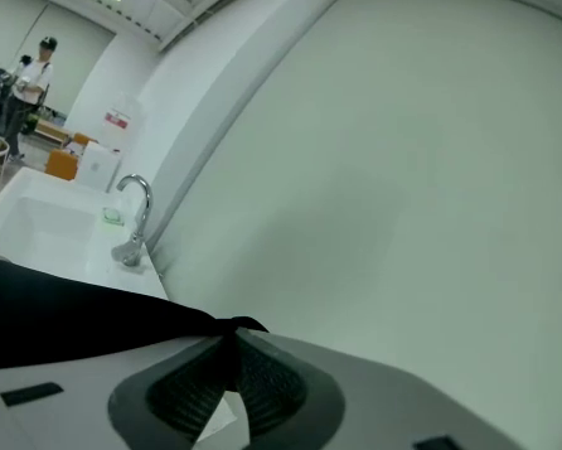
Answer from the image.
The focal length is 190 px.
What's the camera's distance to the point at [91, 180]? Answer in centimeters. It's 103.2 cm away.
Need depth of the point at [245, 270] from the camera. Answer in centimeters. Depth: 49.1 cm.
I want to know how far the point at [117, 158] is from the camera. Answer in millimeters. Somewhere near 1137 mm.
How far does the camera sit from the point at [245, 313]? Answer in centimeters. Depth: 45.2 cm.
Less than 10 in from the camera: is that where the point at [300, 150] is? no
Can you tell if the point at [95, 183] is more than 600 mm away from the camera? yes
